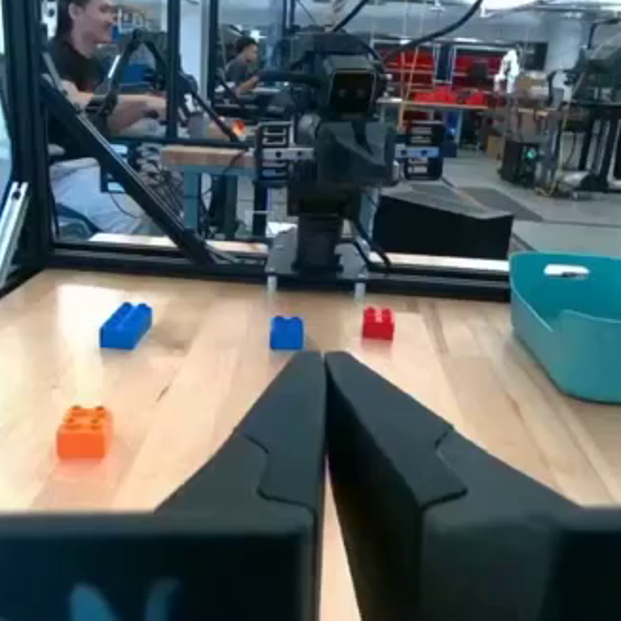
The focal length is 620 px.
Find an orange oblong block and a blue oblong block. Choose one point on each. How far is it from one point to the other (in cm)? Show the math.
Orange oblong block: pixel (82, 433), depth ≈ 41.3 cm
Blue oblong block: pixel (126, 327), depth ≈ 58.4 cm
Offset in the image plane ≈ 5.9 cm
Depth offset = 58.4 - 41.3 = 17.1 cm
Total distance = sqrt(offset in the image plane^2 + depth offset^2) = sqrt(5.9^2 + 17.1^2) = 18.1 cm
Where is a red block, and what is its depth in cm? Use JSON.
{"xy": [378, 318], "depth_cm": 63.7}
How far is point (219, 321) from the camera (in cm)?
65.5
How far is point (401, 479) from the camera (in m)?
0.07
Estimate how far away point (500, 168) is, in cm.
480.9
